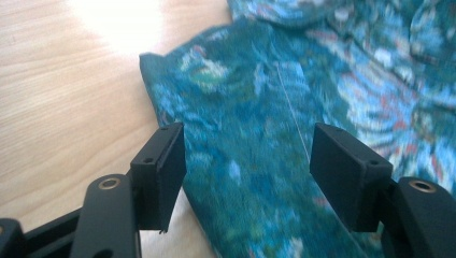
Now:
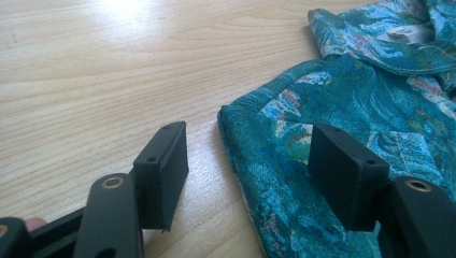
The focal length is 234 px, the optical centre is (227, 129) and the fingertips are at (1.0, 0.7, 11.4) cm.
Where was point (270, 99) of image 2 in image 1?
[183, 53]
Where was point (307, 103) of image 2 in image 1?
[211, 52]
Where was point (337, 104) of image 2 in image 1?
[238, 52]
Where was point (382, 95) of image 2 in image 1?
[281, 44]
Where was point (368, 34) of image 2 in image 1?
[271, 2]
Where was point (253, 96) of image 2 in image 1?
[171, 52]
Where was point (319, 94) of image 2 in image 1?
[221, 45]
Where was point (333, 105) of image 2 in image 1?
[235, 53]
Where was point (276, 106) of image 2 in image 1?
[188, 57]
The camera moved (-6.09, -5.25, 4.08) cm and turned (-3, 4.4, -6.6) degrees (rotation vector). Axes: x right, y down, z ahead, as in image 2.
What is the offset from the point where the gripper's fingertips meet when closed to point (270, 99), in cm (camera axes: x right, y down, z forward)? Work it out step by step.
Same point in image 1: (183, 53)
Lens distortion: small
Corrected for the turn = (183, 53) rotated by (3, -4.4, 6.6) degrees = (173, 32)
Parallax in x = 173 - 270 = -97 px
Pixels from centre = 173 - 227 = -54 px
Depth = (focal length * move right - pixels from centre * move ahead) / parallax = (234 * (-6.09) - (-54) * 4.08) / (-97) = (-1425.06 - (-220.32)) / (-97) = -1204.74 / (-97) = 12.4 cm
Right of the camera = (x - centre x) * depth / focal length = (270 - 227) * 12.4 / 234 = 2.3 cm
Down from the camera = (y - centre y) * depth / focal length = (99 - 129) * 12.4 / 234 = -1.6 cm
From the fingertips = (right, down, depth) - fingertips = (2.3, -1.6, 12.4) - (1.0, 0.7, 11.4) = (1.3, -2.3, 1.0) cm
Between the fingers? no
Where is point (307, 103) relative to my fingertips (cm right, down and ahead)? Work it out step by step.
Same point in image 1: (211, 52)
Lens distortion: small
Corrected for the turn = (211, 52) rotated by (3, -4.4, 6.6) degrees = (202, 35)
Parallax in x = 202 - 307 = -105 px
Pixels from centre = 202 - 227 = -25 px
Depth = (focal length * move right - pixels from centre * move ahead) / parallax = (234 * (-6.09) - (-25) * 4.08) / (-105) = (-1425.06 - (-102)) / (-105) = -1323.06 / (-105) = 12.6 cm
Right of the camera = (x - centre x) * depth / focal length = (307 - 227) * 12.6 / 234 = 4.3 cm
Down from the camera = (y - centre y) * depth / focal length = (103 - 129) * 12.6 / 234 = -1.4 cm
From the fingertips = (right, down, depth) - fingertips = (4.3, -1.4, 12.6) - (1.0, 0.7, 11.4) = (3.3, -2.1, 1.2) cm
Between the fingers? no
